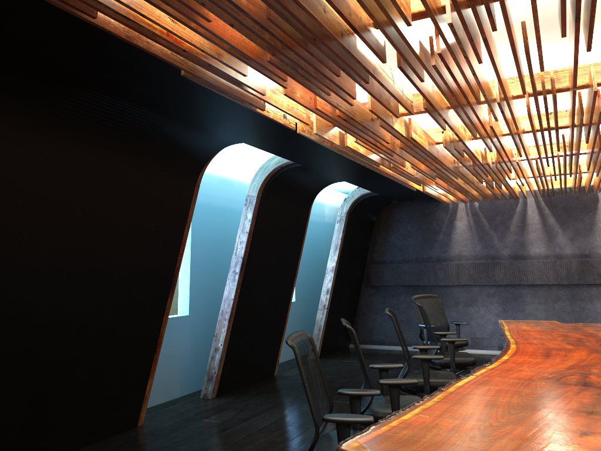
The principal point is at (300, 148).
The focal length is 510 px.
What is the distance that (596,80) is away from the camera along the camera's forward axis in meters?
3.92

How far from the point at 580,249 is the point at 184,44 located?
30.0ft

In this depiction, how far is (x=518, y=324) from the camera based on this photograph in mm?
7431

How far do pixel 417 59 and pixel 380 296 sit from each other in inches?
343

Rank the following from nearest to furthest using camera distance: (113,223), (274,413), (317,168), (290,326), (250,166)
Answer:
(113,223), (274,413), (317,168), (250,166), (290,326)

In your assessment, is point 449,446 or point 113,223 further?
point 113,223

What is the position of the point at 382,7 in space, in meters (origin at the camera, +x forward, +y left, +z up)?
(2.60, -0.41, 0.71)

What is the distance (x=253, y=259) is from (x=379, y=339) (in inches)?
197

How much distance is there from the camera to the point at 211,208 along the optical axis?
8.14 metres

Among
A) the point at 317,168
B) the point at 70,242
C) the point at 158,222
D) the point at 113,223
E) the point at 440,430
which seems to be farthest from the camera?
the point at 317,168

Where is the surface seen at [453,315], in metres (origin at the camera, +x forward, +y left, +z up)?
(10.31, -3.08, -3.35)

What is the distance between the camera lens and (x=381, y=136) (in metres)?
5.15

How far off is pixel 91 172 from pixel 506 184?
6.70 m

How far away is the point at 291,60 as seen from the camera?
3214mm

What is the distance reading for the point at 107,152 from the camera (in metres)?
4.75

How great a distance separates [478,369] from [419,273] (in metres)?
6.67

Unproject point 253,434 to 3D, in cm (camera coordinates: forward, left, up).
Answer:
(529, 48, -295)

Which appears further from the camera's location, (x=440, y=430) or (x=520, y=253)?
(x=520, y=253)

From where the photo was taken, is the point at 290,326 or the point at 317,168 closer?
the point at 317,168

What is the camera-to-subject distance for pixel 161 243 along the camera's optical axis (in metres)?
5.56

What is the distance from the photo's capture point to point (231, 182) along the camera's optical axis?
874cm

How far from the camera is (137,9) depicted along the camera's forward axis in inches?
102

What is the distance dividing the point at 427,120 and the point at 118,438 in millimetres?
5153
